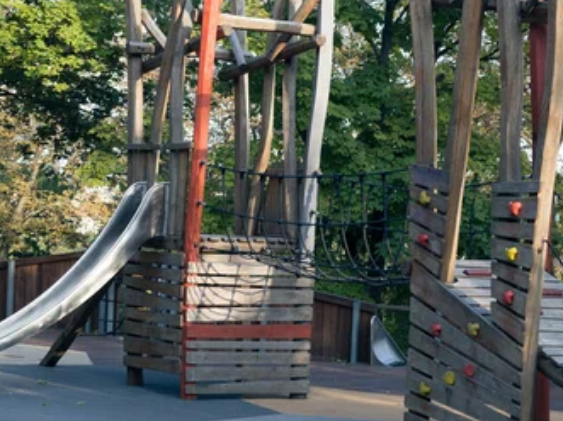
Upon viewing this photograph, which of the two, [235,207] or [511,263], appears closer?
[511,263]

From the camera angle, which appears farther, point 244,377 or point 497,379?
point 244,377

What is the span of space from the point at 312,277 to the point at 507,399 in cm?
389

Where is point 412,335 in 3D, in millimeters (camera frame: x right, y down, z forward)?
(908, 868, 9136)

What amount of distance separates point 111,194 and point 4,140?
497 cm

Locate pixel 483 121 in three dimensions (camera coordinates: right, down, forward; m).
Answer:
(4.26, -1.88, 27.63)

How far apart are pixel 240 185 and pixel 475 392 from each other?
565 cm

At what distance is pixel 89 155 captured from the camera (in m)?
26.3

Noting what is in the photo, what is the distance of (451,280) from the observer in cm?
897

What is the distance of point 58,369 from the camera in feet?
47.8

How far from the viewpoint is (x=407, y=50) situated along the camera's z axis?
25.4 m

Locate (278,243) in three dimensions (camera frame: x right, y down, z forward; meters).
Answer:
(-0.03, 0.32, 12.75)

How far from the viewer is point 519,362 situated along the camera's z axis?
798 cm

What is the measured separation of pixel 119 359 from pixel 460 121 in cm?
923

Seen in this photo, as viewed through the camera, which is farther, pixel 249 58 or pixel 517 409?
pixel 249 58

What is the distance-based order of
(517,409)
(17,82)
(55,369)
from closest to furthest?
(517,409) → (55,369) → (17,82)

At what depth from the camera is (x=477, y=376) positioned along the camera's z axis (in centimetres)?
844

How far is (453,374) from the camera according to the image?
867 cm

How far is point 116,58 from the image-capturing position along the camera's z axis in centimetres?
2635

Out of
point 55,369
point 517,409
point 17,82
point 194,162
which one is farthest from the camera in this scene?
point 17,82

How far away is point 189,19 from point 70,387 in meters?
3.69

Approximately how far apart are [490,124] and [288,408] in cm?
1672

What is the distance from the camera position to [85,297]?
40.5 feet
